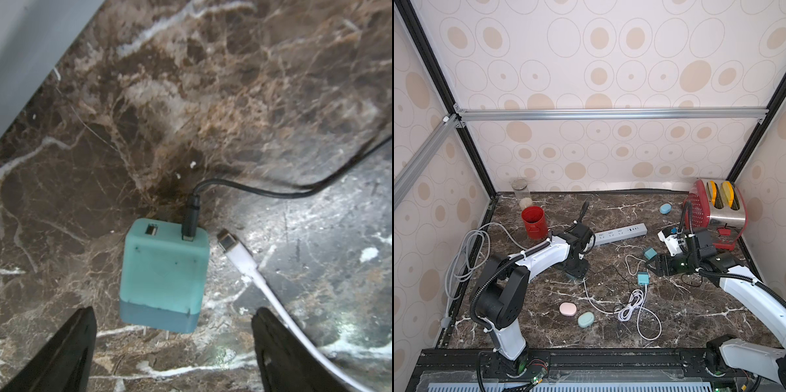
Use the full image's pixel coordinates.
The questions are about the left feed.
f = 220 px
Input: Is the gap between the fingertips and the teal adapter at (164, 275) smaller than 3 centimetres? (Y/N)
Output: Y
